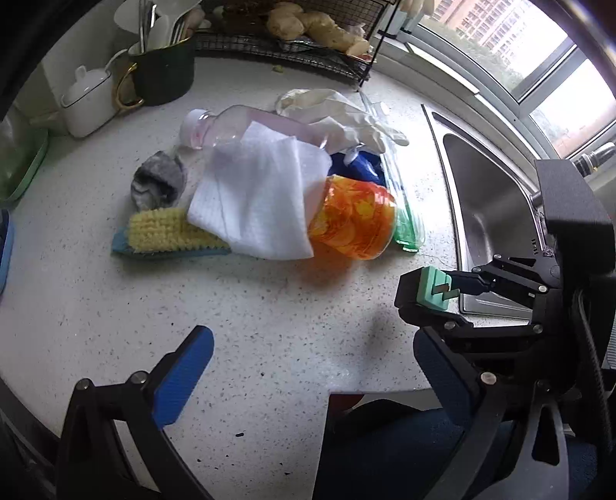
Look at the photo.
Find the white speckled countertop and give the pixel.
(x=269, y=327)
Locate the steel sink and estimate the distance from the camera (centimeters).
(x=489, y=207), 53 centimetres
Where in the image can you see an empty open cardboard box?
No empty open cardboard box in view
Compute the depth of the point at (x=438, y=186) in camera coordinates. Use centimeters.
32
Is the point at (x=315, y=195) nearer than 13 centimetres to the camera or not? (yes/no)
No
